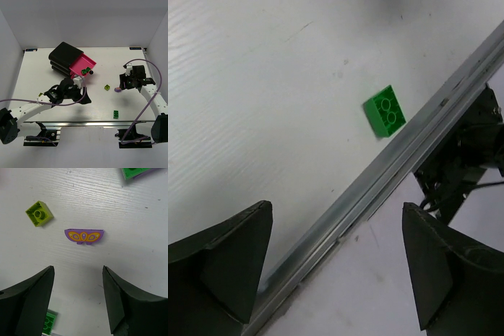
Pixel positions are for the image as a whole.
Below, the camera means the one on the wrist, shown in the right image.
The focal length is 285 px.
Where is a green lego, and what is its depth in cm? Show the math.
Location: (384, 110)
Endpoints: (376, 94), (393, 133)
Size in the image = sqrt((393 - 376)^2 + (133 - 94)^2) = 43 px
Actual size ≈ 4.6 cm
Depth = focal length * actual size / size in the image = 285 * 4.6 / 43 = 30.5 cm
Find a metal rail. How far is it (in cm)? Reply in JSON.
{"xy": [409, 141], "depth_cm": 36.3}
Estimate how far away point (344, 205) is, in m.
0.323
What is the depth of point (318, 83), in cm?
27.9
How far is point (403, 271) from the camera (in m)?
0.378
